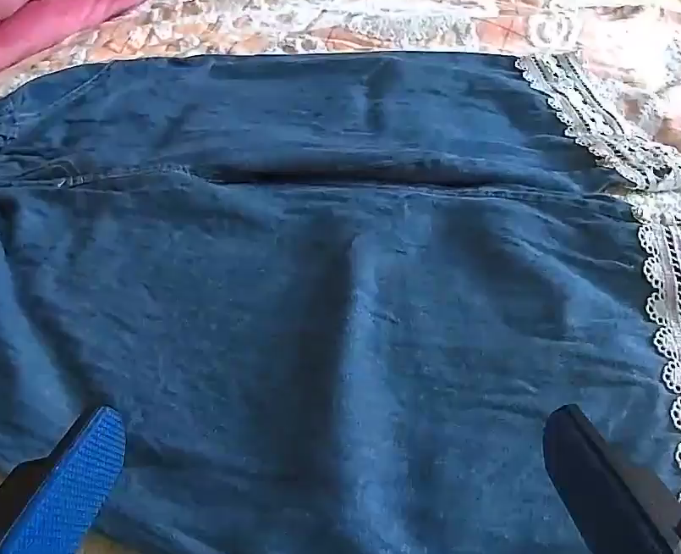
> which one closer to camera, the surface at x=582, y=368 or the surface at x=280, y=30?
The surface at x=582, y=368
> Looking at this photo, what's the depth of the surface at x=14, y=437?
189 mm
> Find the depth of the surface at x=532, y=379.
193 mm
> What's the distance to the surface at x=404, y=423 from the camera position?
187 mm
